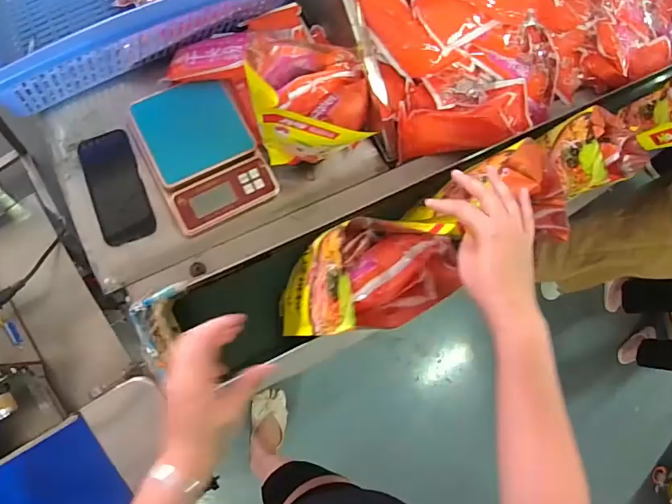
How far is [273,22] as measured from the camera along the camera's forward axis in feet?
2.43

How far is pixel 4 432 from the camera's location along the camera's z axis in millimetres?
564

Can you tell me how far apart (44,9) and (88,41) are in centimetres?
28.3

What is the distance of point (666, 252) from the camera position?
960mm

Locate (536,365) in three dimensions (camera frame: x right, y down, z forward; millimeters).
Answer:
(181, 99, 409)

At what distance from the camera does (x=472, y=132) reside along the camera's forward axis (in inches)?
29.89

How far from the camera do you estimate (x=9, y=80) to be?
48.6cm

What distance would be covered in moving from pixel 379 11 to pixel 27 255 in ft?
2.25

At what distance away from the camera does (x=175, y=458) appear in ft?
1.27

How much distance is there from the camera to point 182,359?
0.41 meters

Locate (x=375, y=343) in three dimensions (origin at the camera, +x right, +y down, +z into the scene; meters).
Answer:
(0.115, 0.254, 1.377)

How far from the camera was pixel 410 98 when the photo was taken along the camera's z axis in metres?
0.80

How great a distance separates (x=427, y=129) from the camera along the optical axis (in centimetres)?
75.5

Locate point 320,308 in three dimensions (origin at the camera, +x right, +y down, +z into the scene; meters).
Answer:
(-0.018, 0.064, 0.563)

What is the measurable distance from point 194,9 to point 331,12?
25.9cm
